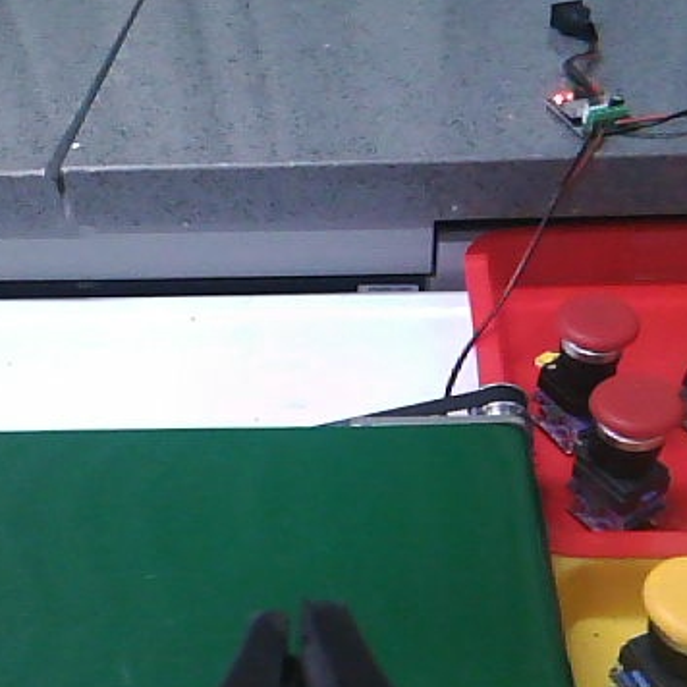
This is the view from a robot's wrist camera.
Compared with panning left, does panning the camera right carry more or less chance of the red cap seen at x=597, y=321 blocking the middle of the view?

more

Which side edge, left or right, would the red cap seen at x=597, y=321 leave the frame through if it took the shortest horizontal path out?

right

